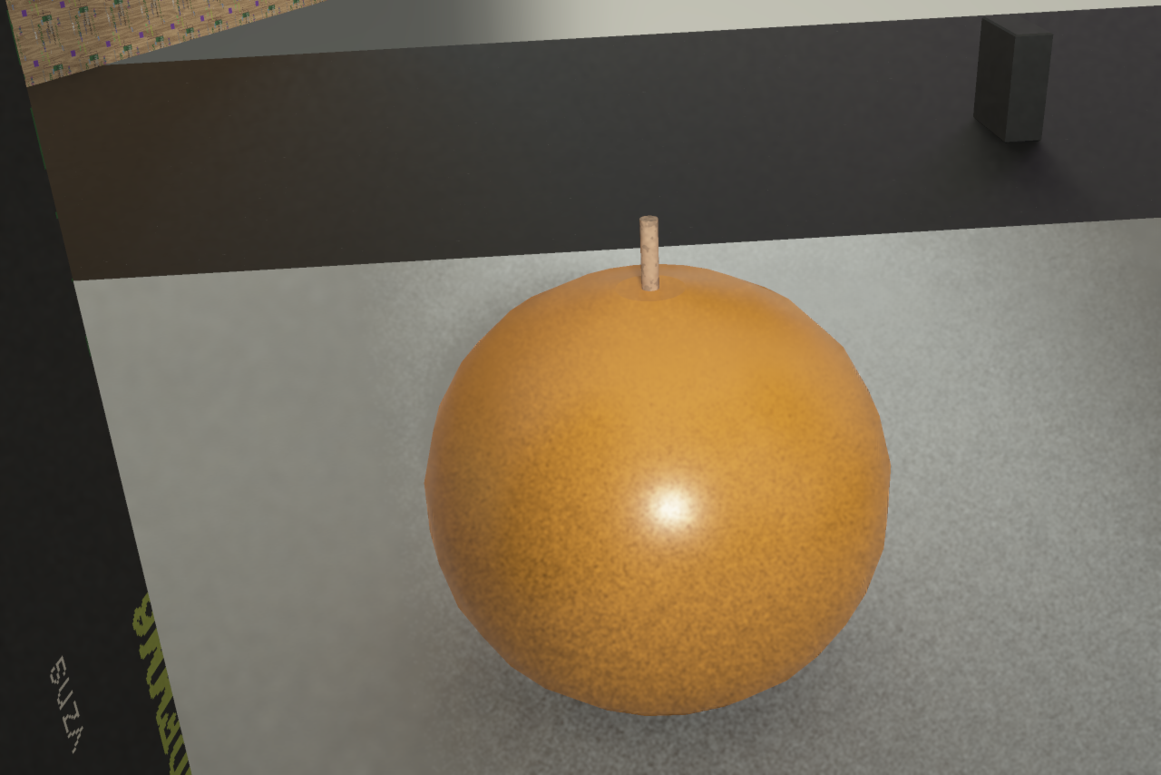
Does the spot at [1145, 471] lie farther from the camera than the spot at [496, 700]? yes
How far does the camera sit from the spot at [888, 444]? 0.265m
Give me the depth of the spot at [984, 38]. 3.007m
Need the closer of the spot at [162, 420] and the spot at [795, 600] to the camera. the spot at [795, 600]
